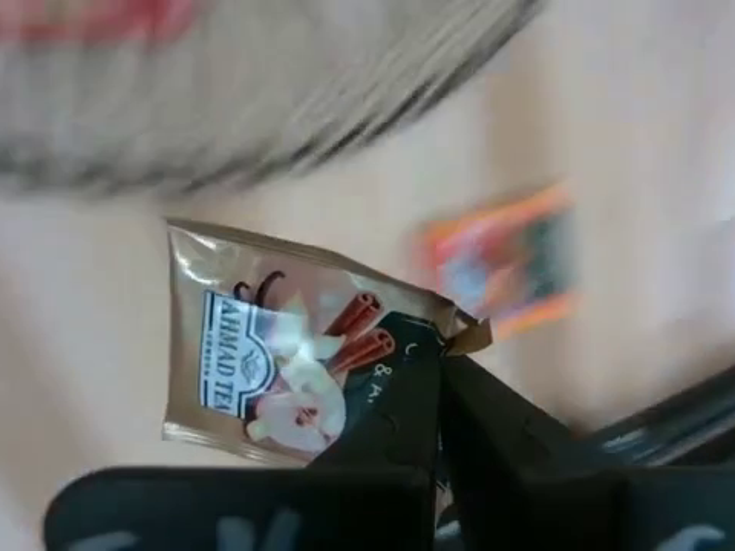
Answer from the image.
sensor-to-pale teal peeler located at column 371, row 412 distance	No pale teal peeler in this image.
